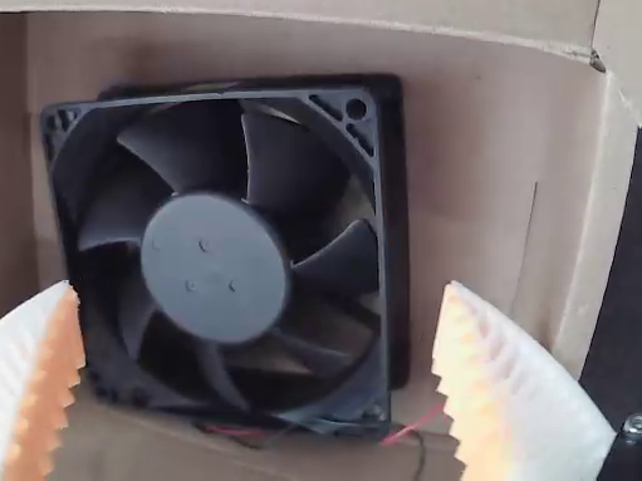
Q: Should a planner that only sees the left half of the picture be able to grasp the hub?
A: yes
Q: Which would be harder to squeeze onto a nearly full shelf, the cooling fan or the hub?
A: the cooling fan
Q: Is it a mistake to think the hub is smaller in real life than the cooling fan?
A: no
